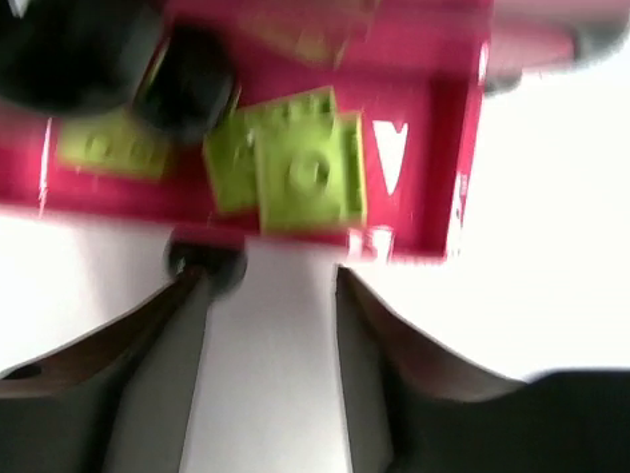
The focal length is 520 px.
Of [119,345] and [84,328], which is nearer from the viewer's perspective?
[119,345]

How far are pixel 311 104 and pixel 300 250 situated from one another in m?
0.072

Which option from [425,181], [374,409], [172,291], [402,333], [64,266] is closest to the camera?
[374,409]

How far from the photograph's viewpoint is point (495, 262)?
0.726 feet

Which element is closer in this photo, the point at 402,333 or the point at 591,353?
the point at 402,333

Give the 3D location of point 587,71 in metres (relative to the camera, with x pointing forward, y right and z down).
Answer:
(0.209, 0.109, -0.066)

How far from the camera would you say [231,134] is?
175 millimetres

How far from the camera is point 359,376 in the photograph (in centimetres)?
8.8

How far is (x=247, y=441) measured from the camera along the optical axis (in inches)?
9.20

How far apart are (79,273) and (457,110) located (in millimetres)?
168

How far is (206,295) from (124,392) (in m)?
0.066

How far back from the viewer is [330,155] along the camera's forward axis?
15.9 centimetres

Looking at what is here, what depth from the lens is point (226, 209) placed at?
179mm

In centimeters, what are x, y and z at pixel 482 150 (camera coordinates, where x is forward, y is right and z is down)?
(21.4, 6.8, -3.5)

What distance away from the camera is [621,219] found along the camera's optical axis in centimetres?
21.8

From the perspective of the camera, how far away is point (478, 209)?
21.8 cm

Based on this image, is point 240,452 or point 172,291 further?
point 240,452

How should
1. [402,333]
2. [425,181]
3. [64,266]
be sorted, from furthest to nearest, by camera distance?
[64,266], [425,181], [402,333]

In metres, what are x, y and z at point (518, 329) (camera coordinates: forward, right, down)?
(0.225, 0.086, 0.039)

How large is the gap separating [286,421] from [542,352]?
114 millimetres

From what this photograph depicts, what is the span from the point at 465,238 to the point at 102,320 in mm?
160

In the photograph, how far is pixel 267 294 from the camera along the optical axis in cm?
22.4

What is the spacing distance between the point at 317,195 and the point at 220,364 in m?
0.105
